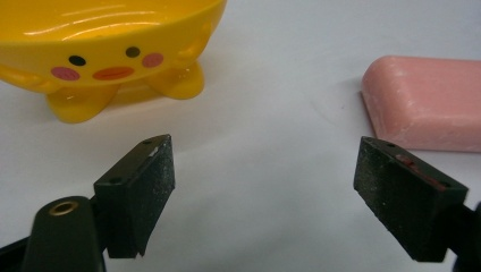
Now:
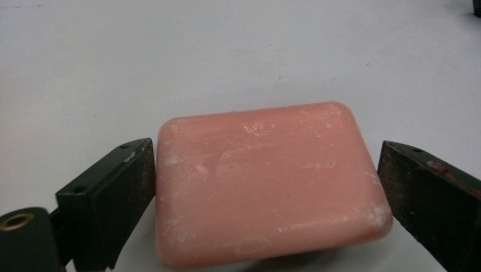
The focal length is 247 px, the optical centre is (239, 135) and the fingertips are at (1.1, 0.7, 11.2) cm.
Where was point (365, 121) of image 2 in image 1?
out of view
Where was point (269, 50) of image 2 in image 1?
[405, 38]
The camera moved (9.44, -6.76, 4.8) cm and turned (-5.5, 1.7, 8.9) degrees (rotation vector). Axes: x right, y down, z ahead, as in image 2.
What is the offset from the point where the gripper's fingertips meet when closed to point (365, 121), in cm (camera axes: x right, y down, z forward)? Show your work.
In image 1: out of view, so can't triangulate
Depth by eye ≈ 12.4 cm
Right of the camera = (x - centre x) × depth / focal length = (365 - 239) × 12.4 / 247 = 6.3 cm
Down from the camera = (y - centre y) × depth / focal length = (121 - 135) × 12.4 / 247 = -0.7 cm
Offset = (right, down, depth) - fingertips = (6.3, -0.7, 12.4) - (1.1, 0.7, 11.2) = (5.2, -1.4, 1.2) cm
Between the fingers? no
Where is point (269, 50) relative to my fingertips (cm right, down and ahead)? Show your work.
In image 1: (405, 38)
Lens distortion: small
With the camera's turn undone = (405, 38) rotated by (5.5, -1.7, -8.9) degrees = (383, -14)
Parallax in x = 383 - 269 = 114 px
Pixels from centre = 383 - 239 = 144 px
Depth = (focal length × move right - pixels from centre × move ahead) / parallax = (247 × 9.44 - 144 × 4.8) / 114 = (2331.68 - 691.2) / 114 = 1640.48 / 114 = 14.4 cm
Right of the camera = (x - centre x) × depth / focal length = (269 - 239) × 14.4 / 247 = 1.7 cm
Down from the camera = (y - centre y) × depth / focal length = (50 - 135) × 14.4 / 247 = -5.0 cm
Offset = (right, down, depth) - fingertips = (1.7, -5.0, 14.4) - (1.1, 0.7, 11.2) = (0.6, -5.7, 3.2) cm
Between the fingers? no
